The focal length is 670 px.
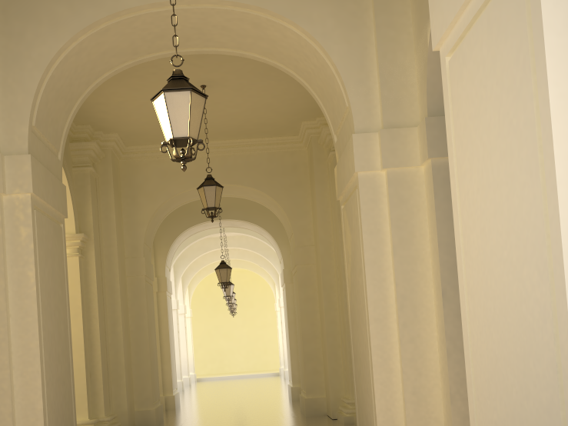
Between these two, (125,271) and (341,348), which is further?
(125,271)

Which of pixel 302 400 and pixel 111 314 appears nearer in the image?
pixel 111 314

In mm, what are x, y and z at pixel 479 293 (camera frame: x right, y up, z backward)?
(1139, -471, -3953)

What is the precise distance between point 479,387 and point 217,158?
12.9 meters

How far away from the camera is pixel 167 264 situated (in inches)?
819

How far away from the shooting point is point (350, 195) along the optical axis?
27.3 feet

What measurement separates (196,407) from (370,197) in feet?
45.1

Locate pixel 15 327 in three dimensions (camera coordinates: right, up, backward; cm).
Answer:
(-290, -123, -708)

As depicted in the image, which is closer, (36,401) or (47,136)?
(36,401)

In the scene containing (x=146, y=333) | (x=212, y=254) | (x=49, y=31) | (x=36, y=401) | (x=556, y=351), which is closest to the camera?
(x=556, y=351)

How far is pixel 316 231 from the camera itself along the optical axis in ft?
51.1

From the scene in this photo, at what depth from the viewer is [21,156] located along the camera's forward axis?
742 cm

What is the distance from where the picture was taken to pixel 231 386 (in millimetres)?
29169

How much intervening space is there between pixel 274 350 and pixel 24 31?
3563cm

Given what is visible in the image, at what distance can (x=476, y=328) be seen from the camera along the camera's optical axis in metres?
4.00

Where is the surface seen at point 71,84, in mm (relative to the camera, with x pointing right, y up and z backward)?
(-2596, 1543, -8478)

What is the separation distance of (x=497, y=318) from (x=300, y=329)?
40.5 ft

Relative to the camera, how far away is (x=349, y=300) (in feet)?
28.2

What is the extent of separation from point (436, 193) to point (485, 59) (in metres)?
3.51

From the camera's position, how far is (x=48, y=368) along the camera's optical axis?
7.31 meters

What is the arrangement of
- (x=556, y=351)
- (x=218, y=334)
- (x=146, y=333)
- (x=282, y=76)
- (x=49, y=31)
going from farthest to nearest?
(x=218, y=334), (x=146, y=333), (x=282, y=76), (x=49, y=31), (x=556, y=351)

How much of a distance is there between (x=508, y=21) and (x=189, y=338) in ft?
112

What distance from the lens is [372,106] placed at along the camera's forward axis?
25.6ft
